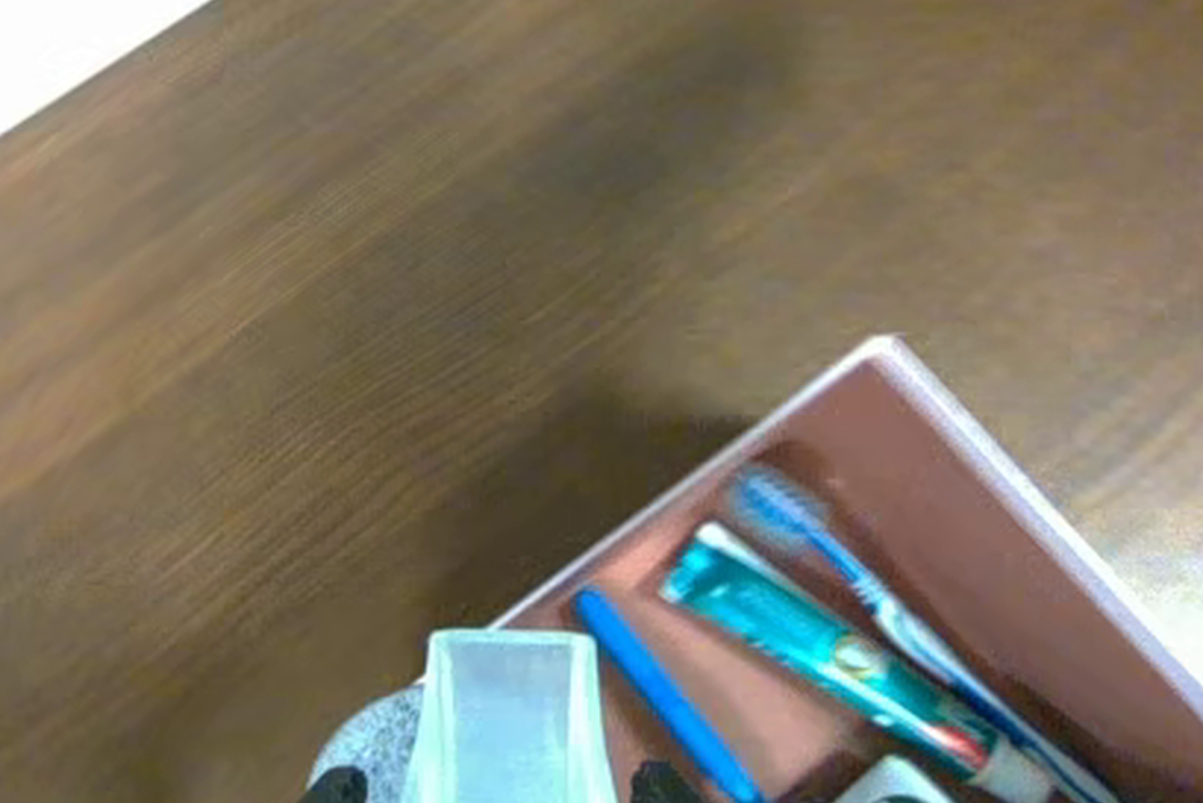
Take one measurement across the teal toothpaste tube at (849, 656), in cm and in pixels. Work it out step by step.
True size ≈ 14.7 cm
Edges: (680, 554), (1045, 775)
Size in the image = √((1045 - 680)² + (775 - 554)²) = 427 px
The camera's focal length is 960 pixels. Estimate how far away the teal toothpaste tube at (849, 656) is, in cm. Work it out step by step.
Depth = focal length × true size / size in the image = 960 × 14.7 / 427 = 33.0 cm
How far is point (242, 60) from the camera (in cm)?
43.7
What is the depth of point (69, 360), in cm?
39.7
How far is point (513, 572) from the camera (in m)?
0.37
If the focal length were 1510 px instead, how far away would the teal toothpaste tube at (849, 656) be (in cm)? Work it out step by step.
Depth = focal length × true size / size in the image = 1510 × 14.7 / 427 = 52.0 cm
